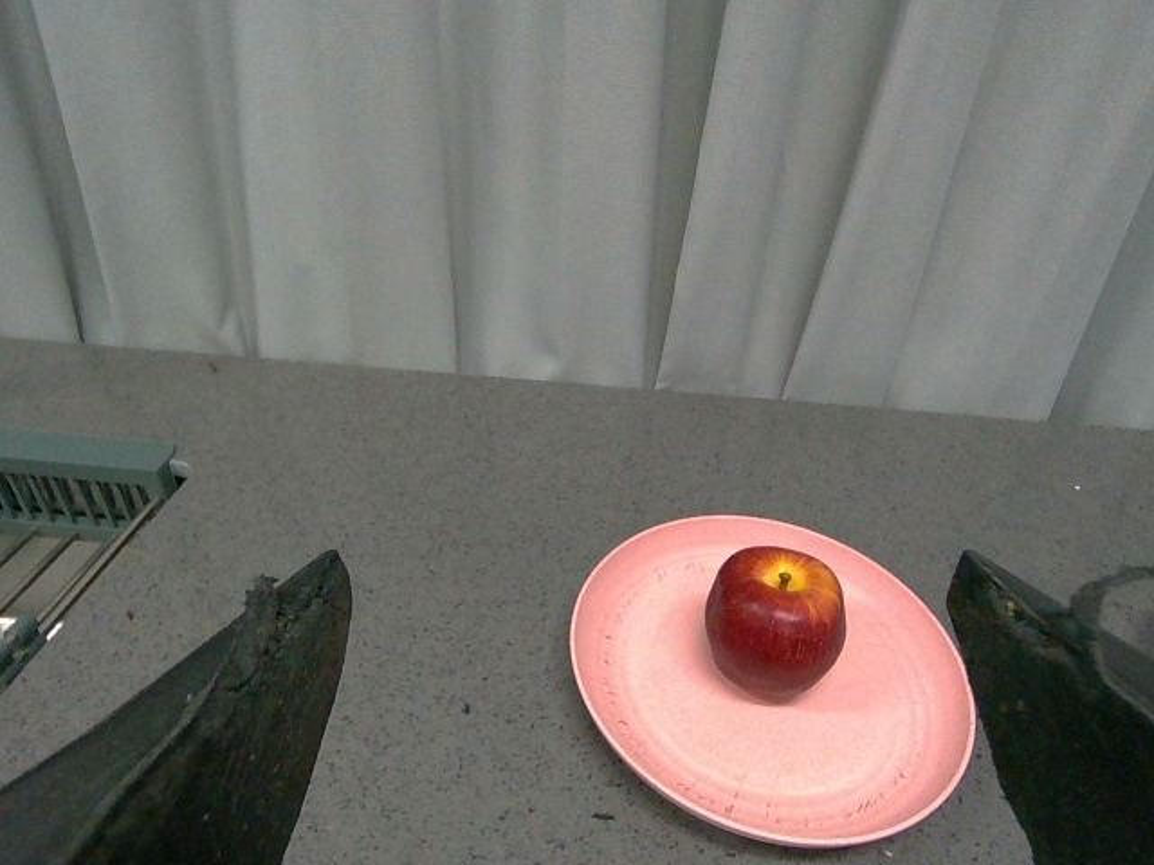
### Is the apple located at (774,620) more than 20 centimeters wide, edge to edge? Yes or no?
no

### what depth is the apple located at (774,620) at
37.4 centimeters

